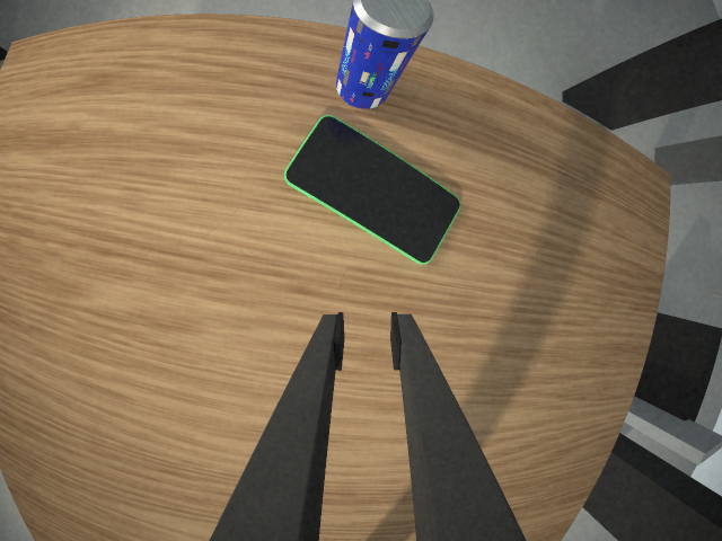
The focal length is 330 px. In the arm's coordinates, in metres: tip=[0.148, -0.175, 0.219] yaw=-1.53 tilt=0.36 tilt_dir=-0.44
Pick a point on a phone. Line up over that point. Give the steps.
Phone: at (372, 188)
Going straight down, the gripper lands at: (332, 272)
Gap right in the picture ~ 0.037 m
Gap up in the picture ~ 0.077 m
Picture right, in the arm's axes = (cos(yaw), sin(yaw)) = (cos(-1.53), sin(-1.53)) = (0.041, -0.999)
Picture up, in the arm's axes = (-sin(yaw), cos(yaw)) = (0.999, 0.041)
Move = gap right * picture right + gap up * picture up = 0.037 * (0.041, -0.999) + 0.077 * (0.999, 0.041) = (0.078, -0.034) m
Target = tip + move = (0.148, -0.175) + (0.078, -0.034) = (0.226, -0.209) m
Length of the move = sqrt(0.078**2 + (-0.034)**2) = 0.085 m
Lined up before the move (within 0.02 m)? 0.085 >= 0.02, so no
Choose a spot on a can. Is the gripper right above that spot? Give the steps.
Can: at (379, 47)
Going straight down, the gripper lands at: (332, 272)
Gap right in the picture ~ 0.022 m
Gap up in the picture ~ 0.157 m
Picture right, in the arm's axes = (cos(yaw), sin(yaw)) = (cos(-1.53), sin(-1.53)) = (0.041, -0.999)
Picture up, in the arm's axes = (-sin(yaw), cos(yaw)) = (0.999, 0.041)
Move = gap right * picture right + gap up * picture up = 0.022 * (0.041, -0.999) + 0.157 * (0.999, 0.041) = (0.158, -0.016) m
Target = tip + move = (0.148, -0.175) + (0.158, -0.016) = (0.306, -0.191) m
Length of the move = sqrt(0.158**2 + (-0.016)**2) = 0.159 m
Lined up (within 0.02 m)? 0.159 >= 0.02, so no
